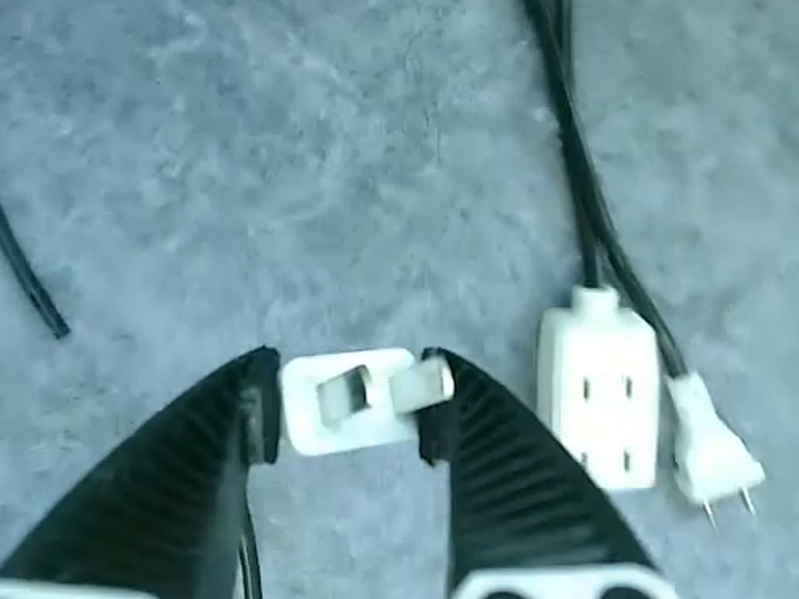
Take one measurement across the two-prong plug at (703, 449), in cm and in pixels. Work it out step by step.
True size ≈ 2.0 cm
Edge pixels: (676, 468), (732, 430)
Size in the image = √((732 - 676)² + (468 - 430)²) = 68 px
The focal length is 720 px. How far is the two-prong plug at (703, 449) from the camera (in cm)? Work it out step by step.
Distance = focal length × true size / size in the image = 720 × 2.0 / 68 = 21.2 cm
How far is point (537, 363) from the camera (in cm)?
21.2
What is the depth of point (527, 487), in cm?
9.3
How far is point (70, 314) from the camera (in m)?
0.205
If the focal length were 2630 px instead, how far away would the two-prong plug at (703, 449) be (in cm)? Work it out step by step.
Distance = focal length × true size / size in the image = 2630 × 2.0 / 68 = 77.4 cm
